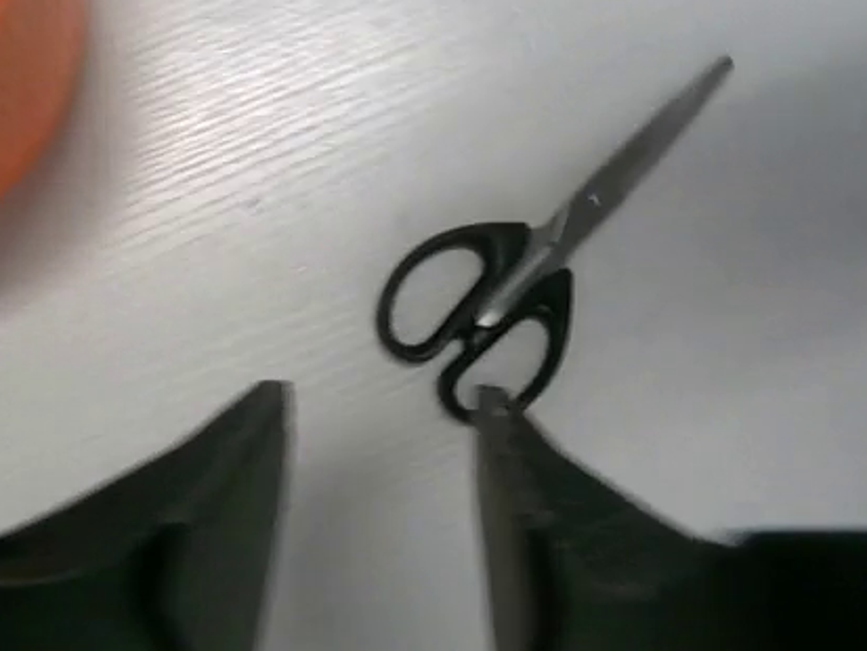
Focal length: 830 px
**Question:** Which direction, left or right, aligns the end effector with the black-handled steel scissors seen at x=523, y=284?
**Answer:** right

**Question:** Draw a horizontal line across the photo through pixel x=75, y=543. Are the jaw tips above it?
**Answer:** yes

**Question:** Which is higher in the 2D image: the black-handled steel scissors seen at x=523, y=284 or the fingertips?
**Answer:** the black-handled steel scissors seen at x=523, y=284

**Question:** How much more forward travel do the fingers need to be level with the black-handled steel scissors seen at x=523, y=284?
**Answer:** 9.9 cm

